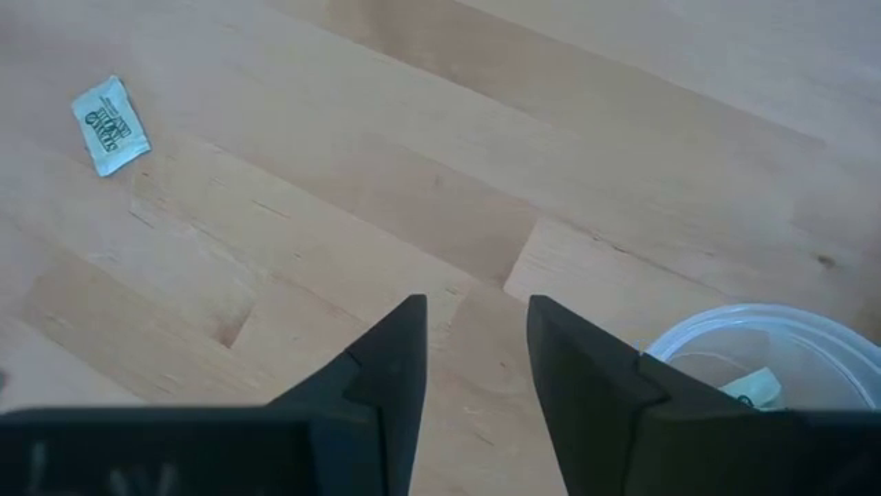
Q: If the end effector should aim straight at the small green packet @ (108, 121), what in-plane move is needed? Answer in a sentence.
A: For the TCP to aim directly at the small green packet @ (108, 121), the required in-plane correction is 21.9 centimeters to the left and 3.2 centimeters up.
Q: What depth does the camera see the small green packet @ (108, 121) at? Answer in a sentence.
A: Along the camera's viewing axis, the small green packet @ (108, 121) is 27.7 centimeters out.
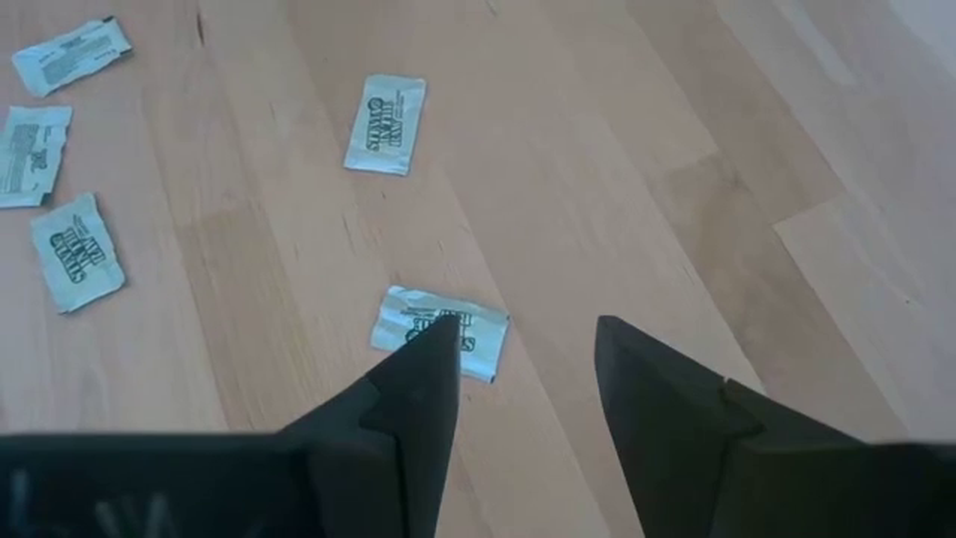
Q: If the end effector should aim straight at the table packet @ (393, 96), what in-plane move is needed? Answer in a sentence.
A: For the TCP to aim directly at the table packet @ (393, 96), the required in-plane correction is 5.9 centimeters to the left and 5.1 centimeters up.
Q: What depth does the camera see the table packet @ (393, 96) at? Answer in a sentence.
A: Along the camera's viewing axis, the table packet @ (393, 96) is 27.4 centimeters out.
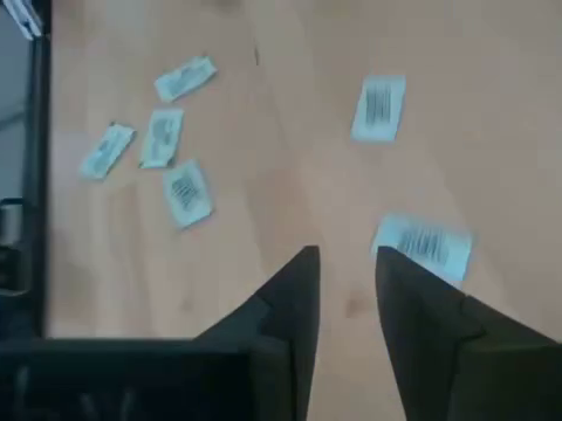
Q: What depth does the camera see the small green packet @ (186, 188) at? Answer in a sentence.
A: Along the camera's viewing axis, the small green packet @ (186, 188) is 31.4 centimeters out.
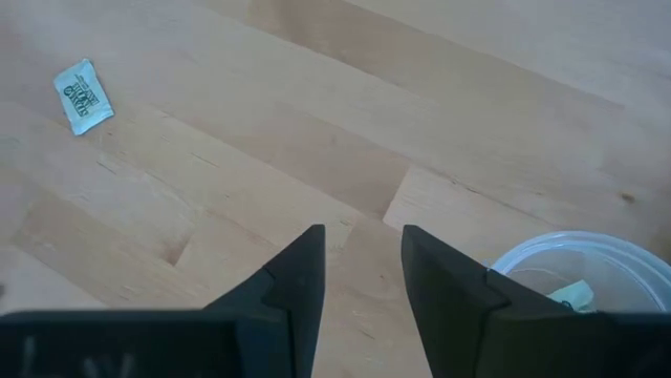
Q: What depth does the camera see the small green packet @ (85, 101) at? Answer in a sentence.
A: Along the camera's viewing axis, the small green packet @ (85, 101) is 27.5 centimeters out.
